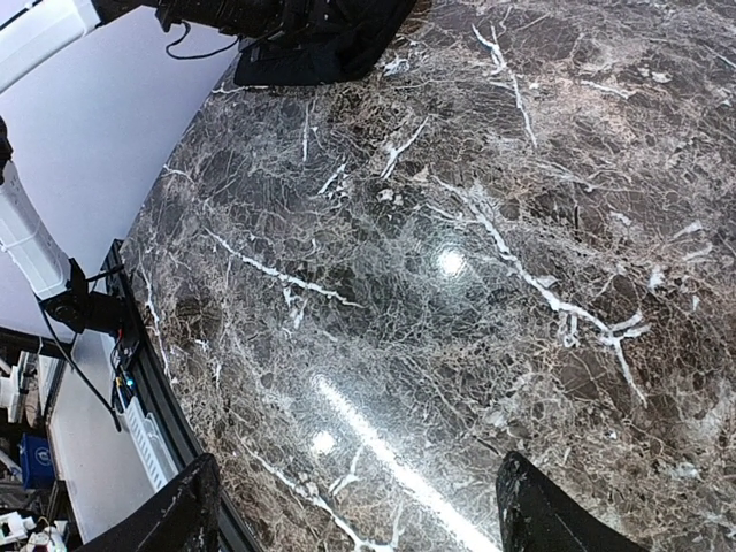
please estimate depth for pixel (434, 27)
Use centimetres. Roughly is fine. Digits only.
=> 36
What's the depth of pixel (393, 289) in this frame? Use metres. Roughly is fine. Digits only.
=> 0.31
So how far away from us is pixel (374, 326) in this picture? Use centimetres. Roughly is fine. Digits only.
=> 31
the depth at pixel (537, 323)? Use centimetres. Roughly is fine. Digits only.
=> 24
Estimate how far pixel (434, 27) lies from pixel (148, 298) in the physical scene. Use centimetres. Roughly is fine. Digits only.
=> 53
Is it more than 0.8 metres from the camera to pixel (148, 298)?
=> No.
